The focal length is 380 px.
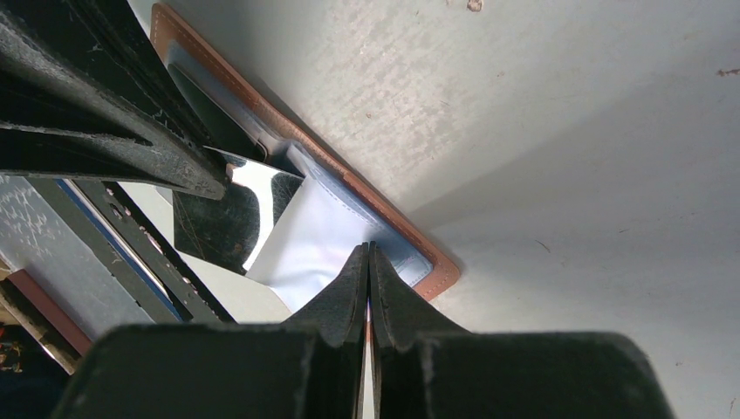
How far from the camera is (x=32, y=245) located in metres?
0.45

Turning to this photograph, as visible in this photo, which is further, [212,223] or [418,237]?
[212,223]

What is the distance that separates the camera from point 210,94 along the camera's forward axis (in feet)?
0.48

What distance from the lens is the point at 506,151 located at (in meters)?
0.11

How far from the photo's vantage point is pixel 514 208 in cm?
11.7

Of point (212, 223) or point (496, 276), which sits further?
point (212, 223)

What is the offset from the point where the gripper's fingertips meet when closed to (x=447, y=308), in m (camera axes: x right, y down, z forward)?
(0.032, 0.024, 0.005)

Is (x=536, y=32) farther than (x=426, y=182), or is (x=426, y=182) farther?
(x=426, y=182)

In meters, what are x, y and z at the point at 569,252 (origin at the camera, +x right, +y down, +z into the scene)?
(0.060, 0.013, 0.115)

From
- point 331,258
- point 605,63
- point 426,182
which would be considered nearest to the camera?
point 605,63

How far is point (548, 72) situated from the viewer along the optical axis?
0.09m

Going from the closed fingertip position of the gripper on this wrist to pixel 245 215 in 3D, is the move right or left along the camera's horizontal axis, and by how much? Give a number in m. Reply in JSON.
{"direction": "left", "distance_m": 0.055}

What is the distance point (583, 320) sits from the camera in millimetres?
125

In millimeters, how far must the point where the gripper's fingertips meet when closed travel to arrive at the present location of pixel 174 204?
99

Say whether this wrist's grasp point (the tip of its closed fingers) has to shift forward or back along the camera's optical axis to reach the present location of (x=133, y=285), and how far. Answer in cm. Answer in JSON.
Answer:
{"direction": "forward", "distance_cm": 17.7}

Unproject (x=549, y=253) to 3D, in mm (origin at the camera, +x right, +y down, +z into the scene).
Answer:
(56, 14, 119)

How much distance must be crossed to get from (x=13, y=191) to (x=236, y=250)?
345 millimetres

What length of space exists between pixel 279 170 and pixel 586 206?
0.348 ft

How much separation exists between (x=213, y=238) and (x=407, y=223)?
99mm

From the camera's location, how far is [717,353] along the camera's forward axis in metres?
0.11

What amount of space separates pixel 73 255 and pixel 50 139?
0.33m

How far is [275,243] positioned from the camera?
174 millimetres

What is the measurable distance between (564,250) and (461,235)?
0.03m

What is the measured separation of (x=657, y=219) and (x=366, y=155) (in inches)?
3.49

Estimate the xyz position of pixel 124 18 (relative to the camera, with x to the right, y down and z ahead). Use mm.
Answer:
(-73, -56, 108)

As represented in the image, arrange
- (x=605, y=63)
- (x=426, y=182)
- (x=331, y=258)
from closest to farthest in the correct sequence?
(x=605, y=63), (x=426, y=182), (x=331, y=258)

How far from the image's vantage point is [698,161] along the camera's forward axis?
0.286ft
